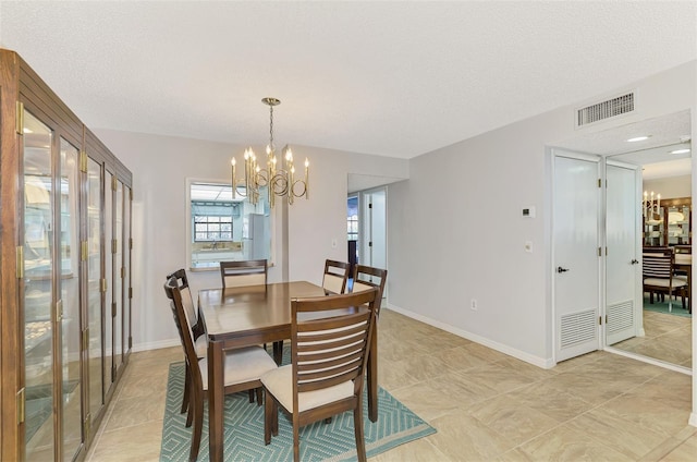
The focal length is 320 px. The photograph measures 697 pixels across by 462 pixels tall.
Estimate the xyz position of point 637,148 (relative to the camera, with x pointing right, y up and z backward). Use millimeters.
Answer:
(2951, 839, -3258)

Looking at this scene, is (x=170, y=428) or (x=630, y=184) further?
(x=630, y=184)

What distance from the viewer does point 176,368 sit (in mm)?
3100

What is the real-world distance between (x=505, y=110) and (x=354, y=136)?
5.32ft

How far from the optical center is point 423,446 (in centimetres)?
197

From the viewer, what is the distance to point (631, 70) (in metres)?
2.28

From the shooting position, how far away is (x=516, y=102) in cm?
286

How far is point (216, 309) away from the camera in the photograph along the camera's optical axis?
225 centimetres

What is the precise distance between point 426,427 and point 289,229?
2.70m

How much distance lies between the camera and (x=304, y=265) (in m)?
4.18

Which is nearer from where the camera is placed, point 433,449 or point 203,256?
point 433,449

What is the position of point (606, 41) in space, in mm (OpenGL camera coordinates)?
(1557, 1142, -1930)

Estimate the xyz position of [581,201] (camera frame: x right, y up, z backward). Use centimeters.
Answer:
(248, 32, -341)

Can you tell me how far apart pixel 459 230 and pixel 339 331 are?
2937 millimetres

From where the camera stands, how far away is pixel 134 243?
355cm

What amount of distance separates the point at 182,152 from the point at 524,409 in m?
4.23

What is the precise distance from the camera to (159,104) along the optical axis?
2809 mm

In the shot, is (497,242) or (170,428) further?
(497,242)

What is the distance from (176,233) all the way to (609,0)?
163 inches

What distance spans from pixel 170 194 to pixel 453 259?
358 cm

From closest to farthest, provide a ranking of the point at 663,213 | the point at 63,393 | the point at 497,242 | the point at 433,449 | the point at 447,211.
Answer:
the point at 63,393 → the point at 433,449 → the point at 497,242 → the point at 447,211 → the point at 663,213

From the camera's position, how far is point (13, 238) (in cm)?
111

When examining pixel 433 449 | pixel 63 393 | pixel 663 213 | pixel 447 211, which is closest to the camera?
pixel 63 393
